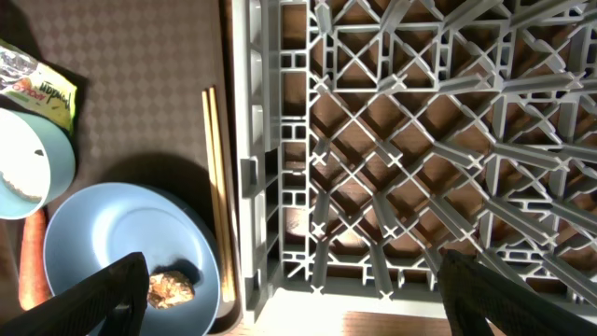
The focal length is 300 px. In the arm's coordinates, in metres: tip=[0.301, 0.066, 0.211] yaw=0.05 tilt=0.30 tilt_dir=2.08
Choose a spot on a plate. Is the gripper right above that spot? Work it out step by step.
Plate: pixel (117, 219)
Spot straight below the gripper: (326, 167)
Gap right in the picture ≈ -0.243 m
Gap up in the picture ≈ -0.070 m
Picture right, in the arm's axes = (cos(yaw), sin(yaw)) = (cos(0.05), sin(0.05)) = (0.999, 0.050)
Picture up, in the arm's axes = (-sin(yaw), cos(yaw)) = (-0.050, 0.999)
Move = gap right · picture right + gap up · picture up = -0.243 · (0.999, 0.050) + (-0.070) · (-0.050, 0.999) = (-0.239, -0.082) m
New position = tip + move = (0.301, 0.066) + (-0.239, -0.082) = (0.062, -0.016) m
Length of the move = √((-0.239)² + (-0.082)²) = 0.253 m
Lined up (within 0.02 m)? 0.253 ≥ 0.02, so no
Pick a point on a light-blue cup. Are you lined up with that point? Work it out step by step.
Light-blue cup: pixel (34, 126)
Spot straight below the gripper: (326, 167)
Gap right in the picture ≈ -0.298 m
Gap up in the picture ≈ 0.039 m
Picture right, in the arm's axes = (cos(yaw), sin(yaw)) = (cos(0.05), sin(0.05)) = (0.999, 0.050)
Picture up, in the arm's axes = (-sin(yaw), cos(yaw)) = (-0.050, 0.999)
Move = gap right · picture right + gap up · picture up = -0.298 · (0.999, 0.050) + 0.039 · (-0.050, 0.999) = (-0.300, 0.024) m
New position = tip + move = (0.301, 0.066) + (-0.300, 0.024) = (0.001, 0.090) m
Length of the move = √((-0.300)² + 0.024²) = 0.301 m
Lined up (within 0.02 m)? 0.301 ≥ 0.02, so no
